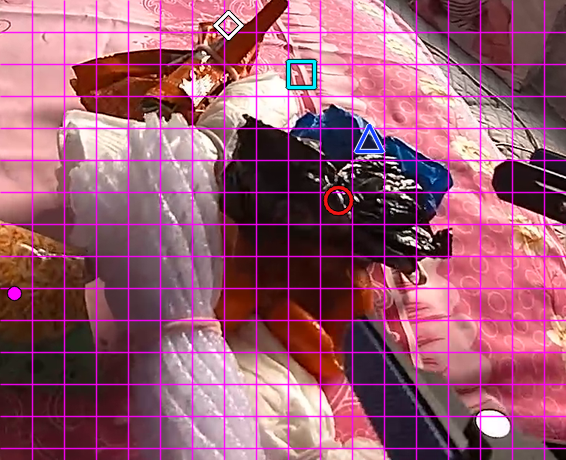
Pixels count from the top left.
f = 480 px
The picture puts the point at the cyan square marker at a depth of 15.0 inches.
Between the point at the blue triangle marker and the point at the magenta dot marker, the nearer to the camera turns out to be the point at the magenta dot marker.
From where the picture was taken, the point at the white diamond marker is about 16.0 inches away.
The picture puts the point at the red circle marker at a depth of 7.2 inches.
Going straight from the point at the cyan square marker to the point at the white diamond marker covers 3.5 inches.
